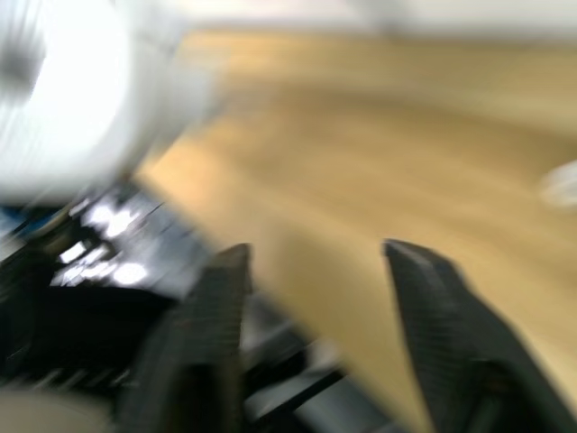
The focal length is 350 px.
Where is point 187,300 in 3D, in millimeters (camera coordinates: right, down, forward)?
(-20, 16, 70)

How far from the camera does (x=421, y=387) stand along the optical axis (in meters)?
0.07

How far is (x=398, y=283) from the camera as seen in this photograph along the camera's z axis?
87 mm

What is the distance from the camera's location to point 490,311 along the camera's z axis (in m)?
0.07

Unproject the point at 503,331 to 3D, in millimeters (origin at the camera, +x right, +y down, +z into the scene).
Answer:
(39, 20, 64)

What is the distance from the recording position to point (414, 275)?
0.08m

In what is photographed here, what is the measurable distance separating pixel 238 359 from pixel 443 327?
0.134 ft

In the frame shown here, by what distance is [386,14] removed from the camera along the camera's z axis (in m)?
0.35

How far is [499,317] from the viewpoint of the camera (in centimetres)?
6.6

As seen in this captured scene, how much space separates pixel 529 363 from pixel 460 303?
1.4 cm

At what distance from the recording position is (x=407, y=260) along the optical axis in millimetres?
84

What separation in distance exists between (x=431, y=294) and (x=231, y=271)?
43 millimetres

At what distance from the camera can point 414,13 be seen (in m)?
0.34

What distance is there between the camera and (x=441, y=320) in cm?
6.7

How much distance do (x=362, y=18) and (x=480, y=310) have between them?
1.295ft

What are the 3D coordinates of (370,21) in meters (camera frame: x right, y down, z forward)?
(0.089, -0.216, 0.373)
